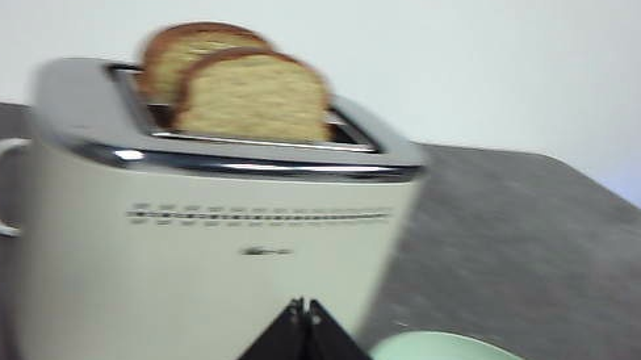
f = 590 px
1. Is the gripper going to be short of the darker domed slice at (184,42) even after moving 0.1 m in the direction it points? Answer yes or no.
yes
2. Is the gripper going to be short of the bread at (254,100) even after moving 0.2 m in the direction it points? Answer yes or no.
yes
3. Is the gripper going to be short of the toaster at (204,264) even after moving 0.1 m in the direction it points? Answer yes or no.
yes
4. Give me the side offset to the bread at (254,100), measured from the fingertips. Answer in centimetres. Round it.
left: 3 cm
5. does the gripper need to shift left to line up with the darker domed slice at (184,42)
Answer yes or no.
yes
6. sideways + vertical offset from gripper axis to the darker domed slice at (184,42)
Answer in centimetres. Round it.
left: 8 cm, up: 3 cm
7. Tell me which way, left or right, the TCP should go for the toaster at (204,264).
left
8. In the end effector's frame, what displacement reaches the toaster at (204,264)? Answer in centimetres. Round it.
left: 6 cm, down: 8 cm, forward: 19 cm
